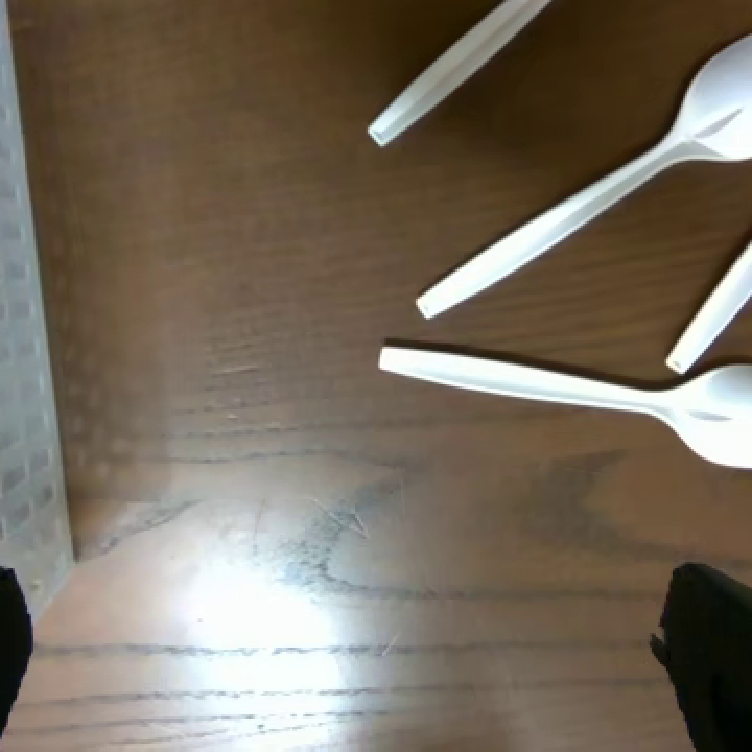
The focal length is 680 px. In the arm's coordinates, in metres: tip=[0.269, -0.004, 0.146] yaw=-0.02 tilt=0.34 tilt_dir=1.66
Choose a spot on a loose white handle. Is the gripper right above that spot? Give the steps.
Loose white handle: at (454, 76)
Where the gripper would land: (351, 426)
Error right in the picture ≈ 0.035 m
Error up in the picture ≈ 0.125 m
Picture right, in the arm's axes = (cos(yaw), sin(yaw)) = (cos(-0.02), sin(-0.02)) = (1.000, -0.020)
Picture up, in the arm's axes = (-sin(yaw), cos(yaw)) = (0.020, 1.000)
Move = error right × picture right + error up × picture up = 0.035 × (1.000, -0.020) + 0.125 × (0.020, 1.000) = (0.038, 0.124) m
New position = tip + move = (0.269, -0.004) + (0.038, 0.124) = (0.307, 0.120) m
Distance to move = √(0.038² + 0.124²) = 0.130 m
Lined up (within 0.02 m)? 0.130 ≥ 0.02, so no
